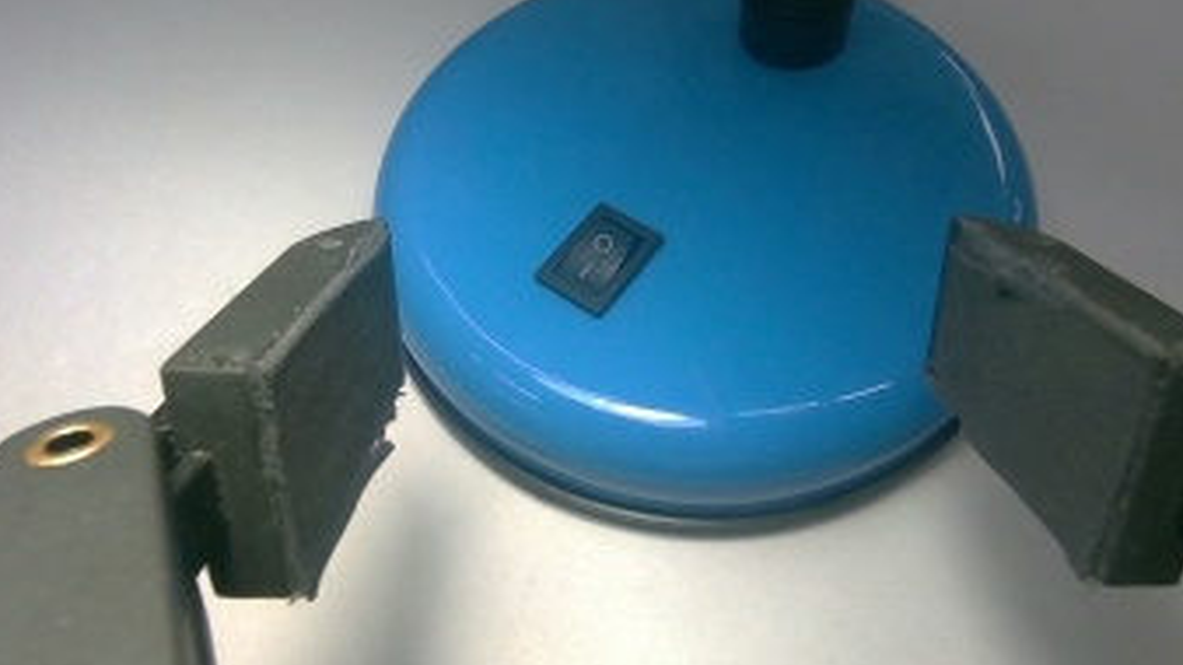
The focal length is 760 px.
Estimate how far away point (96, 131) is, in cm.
20.2
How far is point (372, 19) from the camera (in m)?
0.222
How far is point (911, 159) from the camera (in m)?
0.152
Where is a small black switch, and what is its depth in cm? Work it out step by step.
Pixel: (600, 257)
Edge pixels: (568, 295), (630, 219)
Span in pixels = √((630 - 568)² + (295 - 219)²) = 98 px
Actual span ≈ 1.9 cm
Distance = focal length × actual span / span in pixels = 760 × 1.9 / 98 = 14.7 cm
